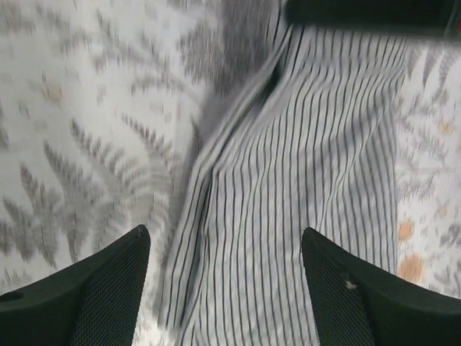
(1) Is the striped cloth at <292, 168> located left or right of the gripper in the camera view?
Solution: right
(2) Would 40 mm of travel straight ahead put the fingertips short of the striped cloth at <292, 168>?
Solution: yes
